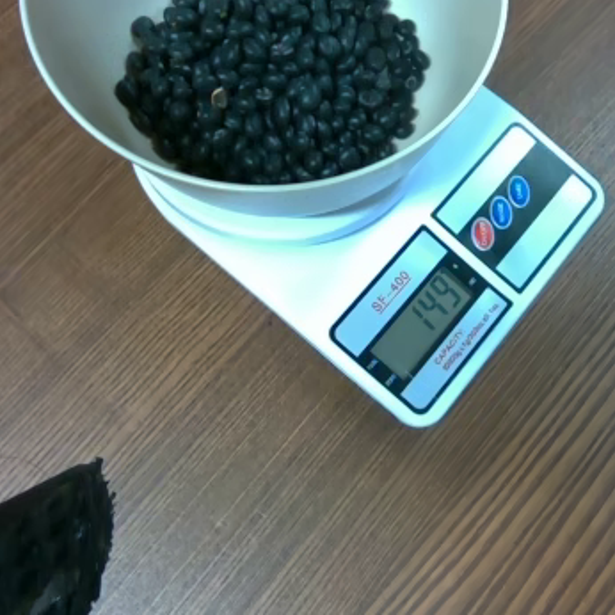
### lateral/vertical alignment correction for the bowl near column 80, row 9
A. right 11.7 cm, up 7.5 cm
B. left 11.7 cm, up 7.5 cm
C. right 11.7 cm, down 7.5 cm
D. left 11.7 cm, down 7.5 cm
B

### At what distance from the camera does the bowl appear?
A. 40.5 cm
B. 11.5 cm
C. 21.6 cm
C

### How much further along its pointing direction must the tool tip go to reach the level of the white scale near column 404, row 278?
A. 36.6 cm
B. 16.8 cm
B

### Side offset from my fingertips to the white scale, in cm?
Right 0.6 cm.

